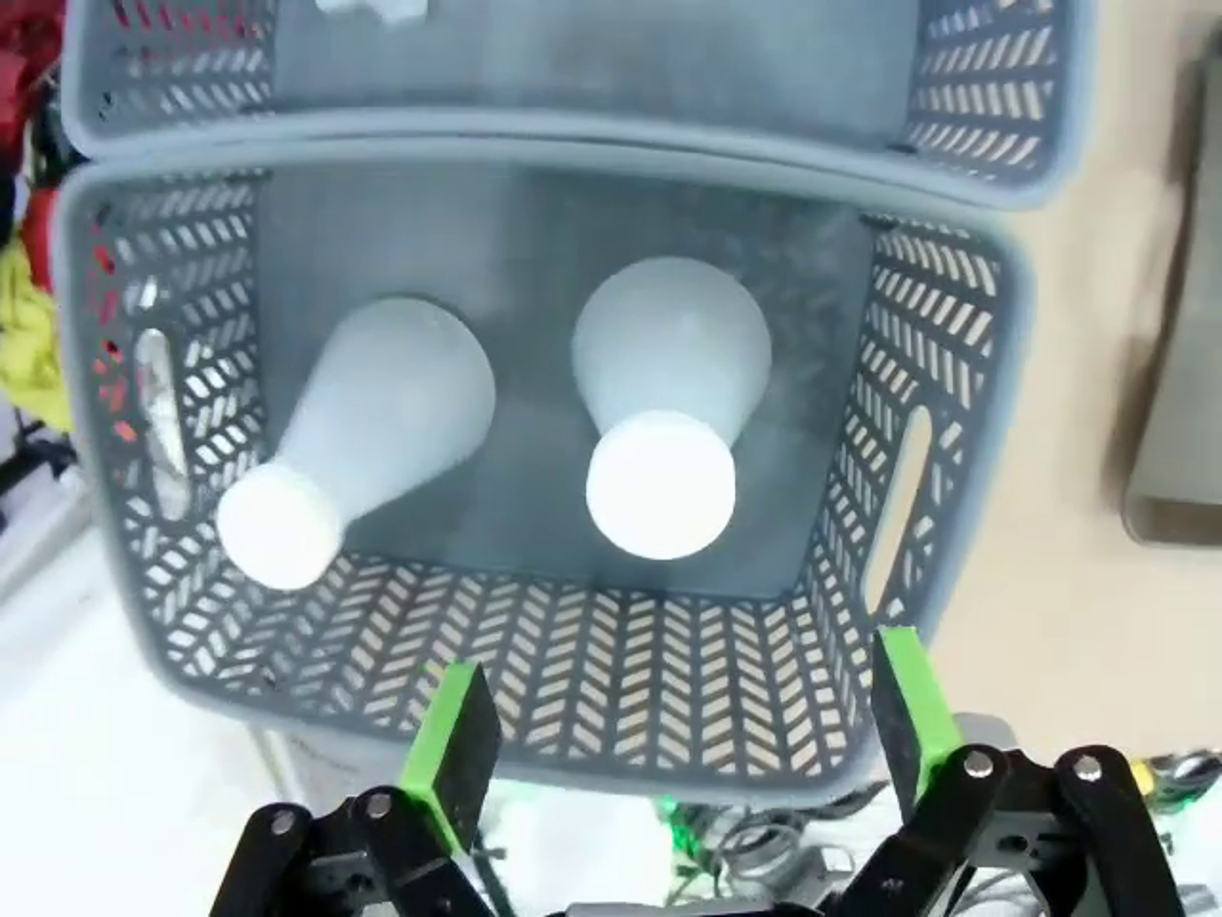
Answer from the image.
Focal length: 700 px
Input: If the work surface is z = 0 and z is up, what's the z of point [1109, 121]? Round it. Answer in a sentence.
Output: Measured up from the work surface, point [1109, 121] is at 0 centimeters.
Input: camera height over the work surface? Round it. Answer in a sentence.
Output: The camera is 30 centimeters above the work surface.
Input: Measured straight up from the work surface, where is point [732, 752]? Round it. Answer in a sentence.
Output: Relative to the work surface, the height of point [732, 752] is 11 centimeters.
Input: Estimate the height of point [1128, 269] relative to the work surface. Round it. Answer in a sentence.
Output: Measured up from the work surface, point [1128, 269] is at 0 centimeters.
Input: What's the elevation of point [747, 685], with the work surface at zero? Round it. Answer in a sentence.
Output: Relative to the work surface, the height of point [747, 685] is 7 centimeters.
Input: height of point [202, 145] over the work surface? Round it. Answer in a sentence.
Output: Point [202, 145] is 14 centimeters above the work surface.
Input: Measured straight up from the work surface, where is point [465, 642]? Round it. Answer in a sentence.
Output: Measured up from the work surface, point [465, 642] is at 7 centimeters.
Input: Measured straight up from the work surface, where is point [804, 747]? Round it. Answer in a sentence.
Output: Point [804, 747] is 11 centimeters above the work surface.
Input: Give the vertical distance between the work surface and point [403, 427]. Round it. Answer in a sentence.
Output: Point [403, 427] is 9 centimeters above the work surface.
